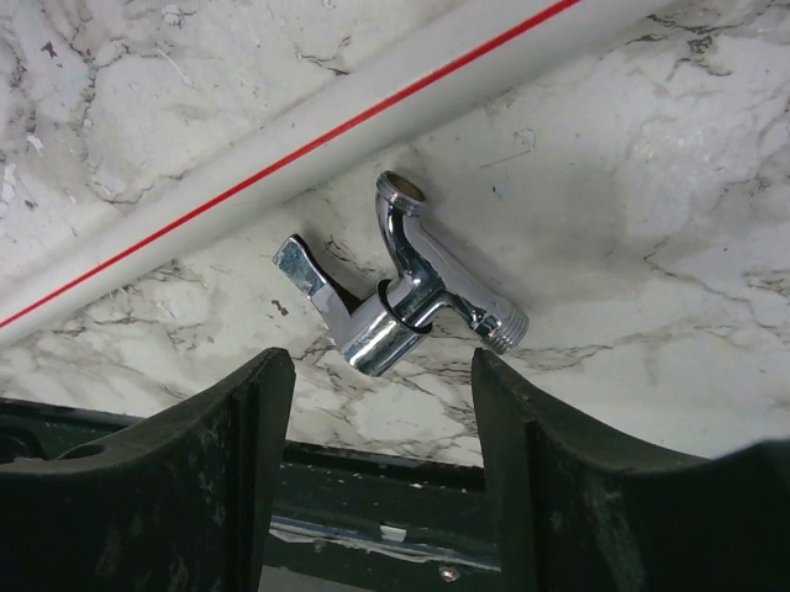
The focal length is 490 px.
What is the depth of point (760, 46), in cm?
12.8
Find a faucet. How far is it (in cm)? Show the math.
Location: (374, 329)
Opposite edges: (335, 341), (452, 254)
Size in pixels = √((452 − 335)² + (341 − 254)²) = 146 px
Actual size ≈ 5.7 cm
Depth = focal length × actual size ÷ size in pixels = 490 × 5.7 ÷ 146 = 19.1 cm
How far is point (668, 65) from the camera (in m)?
0.136
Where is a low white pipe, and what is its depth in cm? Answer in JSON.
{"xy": [484, 48], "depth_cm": 12.5}
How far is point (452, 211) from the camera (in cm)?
17.8
